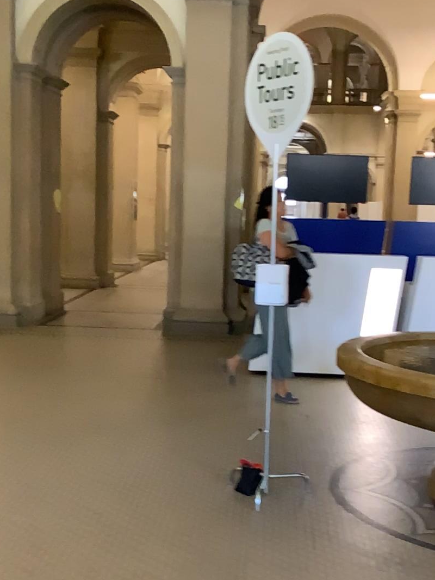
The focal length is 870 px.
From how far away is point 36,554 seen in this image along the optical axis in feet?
12.5

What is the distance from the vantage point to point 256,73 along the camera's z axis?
15.5ft

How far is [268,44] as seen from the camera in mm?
4657

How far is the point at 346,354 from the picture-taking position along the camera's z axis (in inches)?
181

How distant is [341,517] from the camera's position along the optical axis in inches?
171

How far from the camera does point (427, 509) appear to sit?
175 inches

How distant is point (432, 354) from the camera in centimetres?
465

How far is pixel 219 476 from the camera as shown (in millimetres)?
4977
